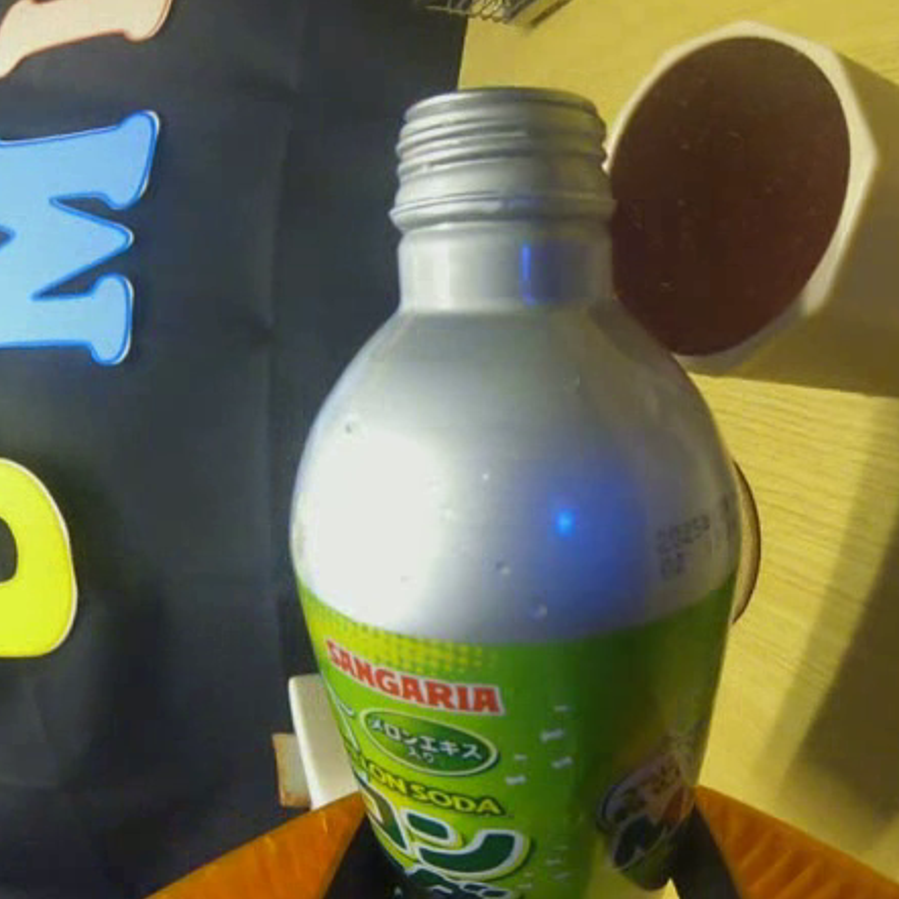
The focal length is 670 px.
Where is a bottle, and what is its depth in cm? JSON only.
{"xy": [519, 505], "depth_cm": 7.1}
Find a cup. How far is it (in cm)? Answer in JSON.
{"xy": [834, 261], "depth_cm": 8.5}
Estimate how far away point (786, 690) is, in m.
0.231
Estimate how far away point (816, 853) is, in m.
0.105
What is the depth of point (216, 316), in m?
0.618
